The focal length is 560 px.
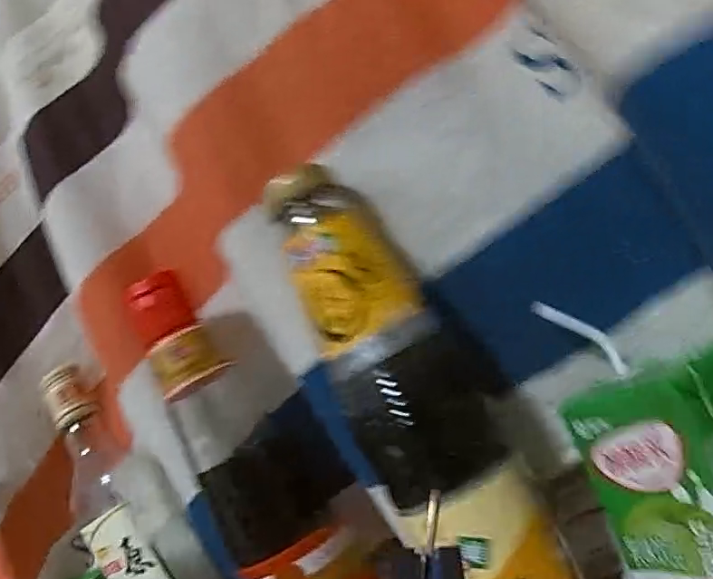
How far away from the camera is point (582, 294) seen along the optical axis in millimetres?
222

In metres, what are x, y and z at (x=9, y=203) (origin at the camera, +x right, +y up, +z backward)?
(-0.283, 0.087, -0.390)

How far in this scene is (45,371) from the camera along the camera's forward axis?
0.378 meters

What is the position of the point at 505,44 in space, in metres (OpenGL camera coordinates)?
(0.063, 0.115, -0.231)

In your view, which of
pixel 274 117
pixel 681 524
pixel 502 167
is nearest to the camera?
pixel 681 524

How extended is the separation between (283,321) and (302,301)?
3.4 cm

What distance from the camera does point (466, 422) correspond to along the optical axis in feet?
0.665

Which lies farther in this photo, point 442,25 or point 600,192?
point 442,25

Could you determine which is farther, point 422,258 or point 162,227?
point 162,227

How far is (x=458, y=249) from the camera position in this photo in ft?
0.785

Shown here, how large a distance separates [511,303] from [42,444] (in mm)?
360

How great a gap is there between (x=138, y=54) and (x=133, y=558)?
11.07 inches

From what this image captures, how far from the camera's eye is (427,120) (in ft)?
0.787

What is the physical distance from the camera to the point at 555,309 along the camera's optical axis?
0.741ft

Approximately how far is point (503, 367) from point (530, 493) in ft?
0.205

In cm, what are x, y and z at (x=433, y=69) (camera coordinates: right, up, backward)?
(3.2, 10.2, -23.9)

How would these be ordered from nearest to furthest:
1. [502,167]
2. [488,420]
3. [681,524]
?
[681,524], [488,420], [502,167]

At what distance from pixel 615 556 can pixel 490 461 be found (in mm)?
128

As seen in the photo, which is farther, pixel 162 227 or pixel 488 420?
pixel 162 227

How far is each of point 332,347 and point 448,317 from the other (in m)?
0.058

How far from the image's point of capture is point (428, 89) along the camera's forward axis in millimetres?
239

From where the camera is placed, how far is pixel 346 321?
0.702 ft

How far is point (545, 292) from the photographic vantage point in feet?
0.748
